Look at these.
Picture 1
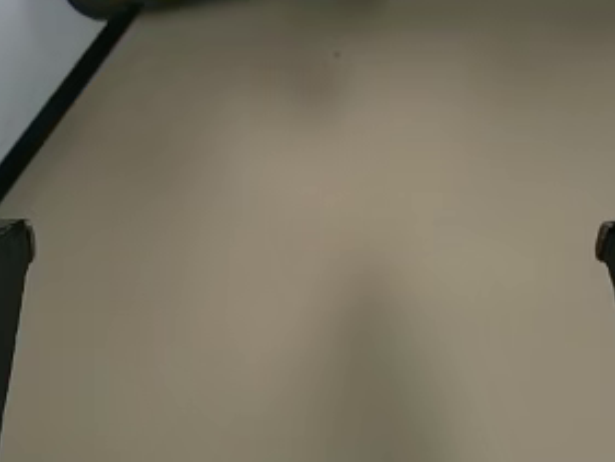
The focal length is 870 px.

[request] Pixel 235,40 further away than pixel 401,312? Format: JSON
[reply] {"estimate": true}
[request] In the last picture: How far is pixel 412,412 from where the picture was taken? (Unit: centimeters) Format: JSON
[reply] {"estimate_cm": 16.8}
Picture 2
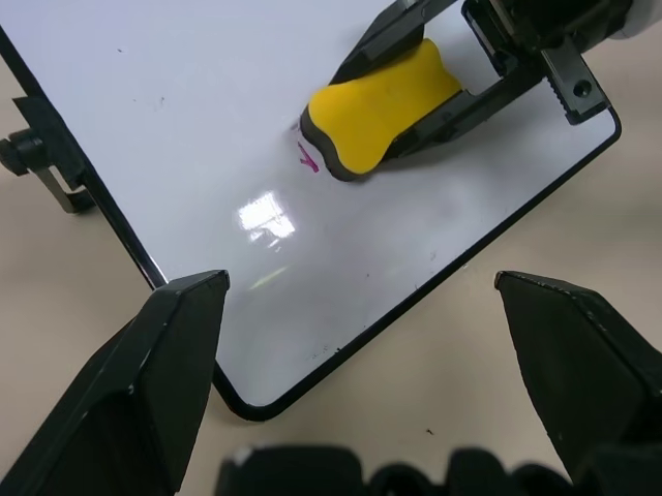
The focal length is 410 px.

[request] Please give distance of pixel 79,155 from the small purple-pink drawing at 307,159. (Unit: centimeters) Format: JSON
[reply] {"estimate_cm": 8.2}
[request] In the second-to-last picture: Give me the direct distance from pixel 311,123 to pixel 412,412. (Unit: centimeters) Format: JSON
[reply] {"estimate_cm": 7.4}
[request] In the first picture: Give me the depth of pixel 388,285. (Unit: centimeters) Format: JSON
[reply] {"estimate_cm": 18.3}
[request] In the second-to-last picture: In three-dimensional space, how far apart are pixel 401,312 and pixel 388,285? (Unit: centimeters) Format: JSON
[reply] {"estimate_cm": 0.6}
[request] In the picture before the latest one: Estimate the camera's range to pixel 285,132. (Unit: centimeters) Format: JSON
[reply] {"estimate_cm": 20.4}
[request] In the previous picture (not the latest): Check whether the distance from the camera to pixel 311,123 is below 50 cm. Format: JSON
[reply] {"estimate": true}
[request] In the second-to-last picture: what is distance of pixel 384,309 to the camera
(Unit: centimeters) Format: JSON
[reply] {"estimate_cm": 18.0}
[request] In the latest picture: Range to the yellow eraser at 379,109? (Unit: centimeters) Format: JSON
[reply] {"estimate_cm": 16.9}
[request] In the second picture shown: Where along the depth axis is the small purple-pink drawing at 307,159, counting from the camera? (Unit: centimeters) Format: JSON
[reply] {"estimate_cm": 16.9}
